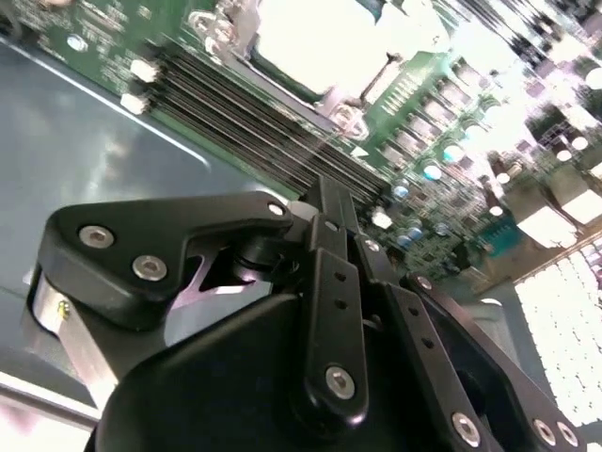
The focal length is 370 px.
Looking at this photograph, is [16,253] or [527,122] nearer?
[527,122]

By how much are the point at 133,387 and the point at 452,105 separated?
0.18m

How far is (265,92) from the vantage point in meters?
0.20

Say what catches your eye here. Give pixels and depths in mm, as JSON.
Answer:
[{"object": "cpu", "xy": [320, 42], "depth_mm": 169}]

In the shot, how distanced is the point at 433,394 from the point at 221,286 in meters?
0.06

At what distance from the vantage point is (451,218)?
9.09 inches

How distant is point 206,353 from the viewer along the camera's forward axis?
65 mm

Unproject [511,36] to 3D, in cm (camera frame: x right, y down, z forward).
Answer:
(9.2, -8.1, 16.0)

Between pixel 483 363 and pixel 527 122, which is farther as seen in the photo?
pixel 527 122

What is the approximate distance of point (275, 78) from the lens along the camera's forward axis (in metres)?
0.18

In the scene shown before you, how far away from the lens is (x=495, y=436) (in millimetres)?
83

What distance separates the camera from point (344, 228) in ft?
0.42

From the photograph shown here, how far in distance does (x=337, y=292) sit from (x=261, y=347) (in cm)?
2.3

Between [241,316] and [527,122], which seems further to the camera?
[527,122]

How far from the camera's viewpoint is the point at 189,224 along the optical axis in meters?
0.09

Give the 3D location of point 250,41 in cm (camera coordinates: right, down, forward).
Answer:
(-2.3, -8.5, 17.4)

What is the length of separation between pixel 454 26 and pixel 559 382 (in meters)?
0.16

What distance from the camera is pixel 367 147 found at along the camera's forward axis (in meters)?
0.21
